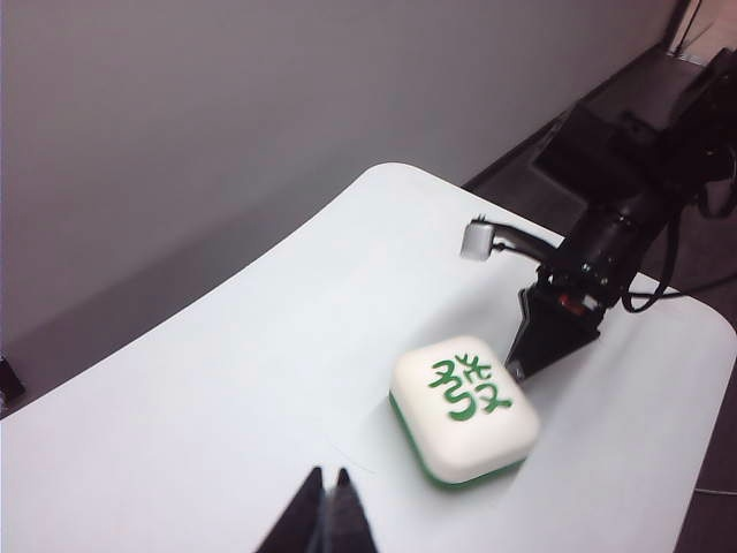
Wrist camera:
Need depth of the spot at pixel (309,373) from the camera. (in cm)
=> 46.3 cm
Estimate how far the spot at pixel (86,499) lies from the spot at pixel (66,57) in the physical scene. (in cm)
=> 49.6 cm
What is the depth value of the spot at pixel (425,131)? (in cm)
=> 135.0 cm
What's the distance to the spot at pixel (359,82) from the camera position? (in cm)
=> 104.5 cm
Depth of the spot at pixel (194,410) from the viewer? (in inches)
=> 16.8 in
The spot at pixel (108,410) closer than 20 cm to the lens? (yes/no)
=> no
